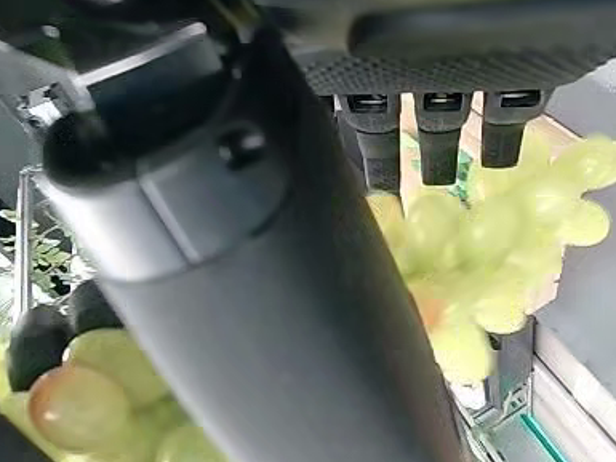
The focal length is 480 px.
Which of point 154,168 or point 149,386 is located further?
point 149,386

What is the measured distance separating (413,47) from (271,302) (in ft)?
0.127

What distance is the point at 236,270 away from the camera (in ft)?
0.193

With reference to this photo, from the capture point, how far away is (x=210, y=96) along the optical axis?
0.058 m

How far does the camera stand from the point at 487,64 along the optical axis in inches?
3.10

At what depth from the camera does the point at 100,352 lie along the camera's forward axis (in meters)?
0.145

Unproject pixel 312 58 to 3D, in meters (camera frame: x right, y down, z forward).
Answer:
(0.001, -0.030, 0.085)

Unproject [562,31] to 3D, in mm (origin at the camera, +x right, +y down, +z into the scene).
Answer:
(30, -23, 53)

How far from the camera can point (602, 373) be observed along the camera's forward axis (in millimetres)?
838

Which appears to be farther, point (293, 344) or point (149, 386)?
point (149, 386)

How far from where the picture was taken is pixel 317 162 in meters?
0.063

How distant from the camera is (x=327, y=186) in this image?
0.064 m

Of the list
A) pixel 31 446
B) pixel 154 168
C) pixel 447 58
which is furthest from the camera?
pixel 31 446

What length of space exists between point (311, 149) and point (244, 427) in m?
0.040

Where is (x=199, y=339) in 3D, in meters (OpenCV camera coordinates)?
(-0.013, 0.014, 0.063)

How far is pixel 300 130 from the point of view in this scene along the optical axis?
0.062 meters

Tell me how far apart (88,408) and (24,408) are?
13 mm

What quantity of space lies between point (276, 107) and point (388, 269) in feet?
0.096

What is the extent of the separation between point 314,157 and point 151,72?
2.1 cm

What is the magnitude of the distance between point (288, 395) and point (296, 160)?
0.104ft

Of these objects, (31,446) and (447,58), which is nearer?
(447,58)

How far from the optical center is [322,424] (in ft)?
0.228

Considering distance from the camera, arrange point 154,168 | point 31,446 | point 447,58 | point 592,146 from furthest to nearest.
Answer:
point 592,146, point 31,446, point 447,58, point 154,168
